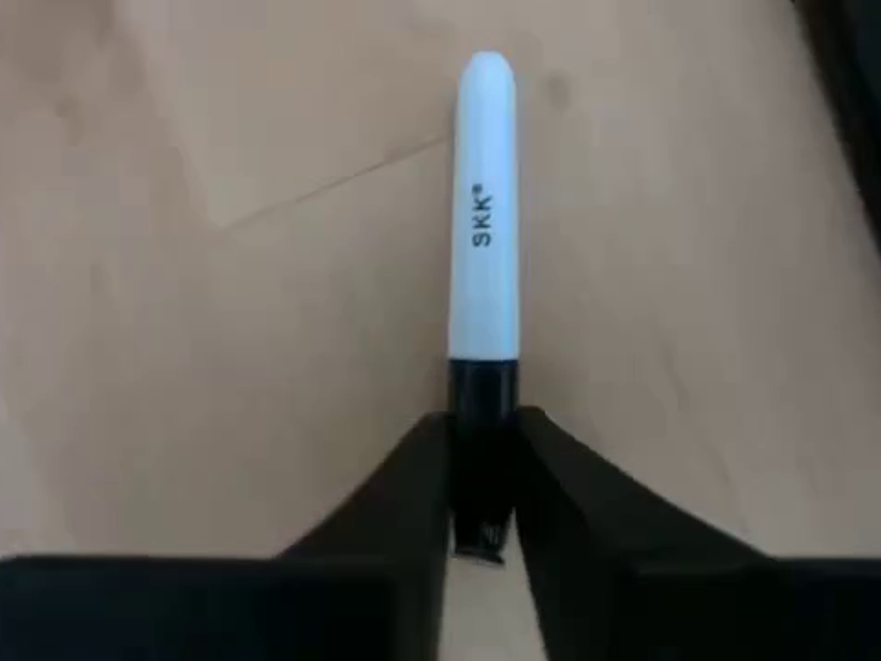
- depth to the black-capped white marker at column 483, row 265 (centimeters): 8.4
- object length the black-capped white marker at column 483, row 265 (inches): 2.8
